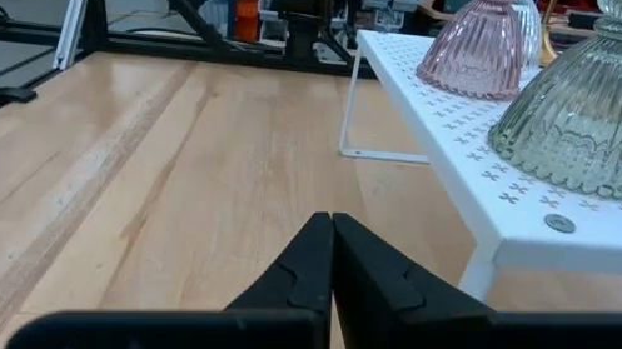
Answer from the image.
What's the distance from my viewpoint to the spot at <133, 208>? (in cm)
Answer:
33.0 centimeters
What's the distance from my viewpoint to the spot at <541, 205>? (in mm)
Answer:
153 millimeters
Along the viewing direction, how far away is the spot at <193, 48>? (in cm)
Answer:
68.5 centimeters
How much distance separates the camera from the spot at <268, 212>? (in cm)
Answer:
35.2 centimeters
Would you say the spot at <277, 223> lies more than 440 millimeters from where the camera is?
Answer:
no
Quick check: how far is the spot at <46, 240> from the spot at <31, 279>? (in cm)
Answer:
3.9 centimeters
